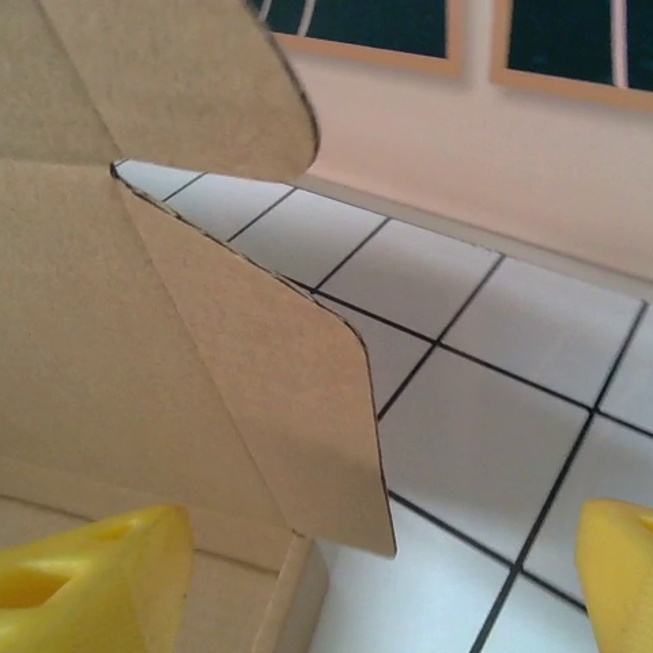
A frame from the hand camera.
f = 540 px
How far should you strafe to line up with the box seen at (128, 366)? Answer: Left by 66 millimeters.
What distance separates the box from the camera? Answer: 141 millimeters.
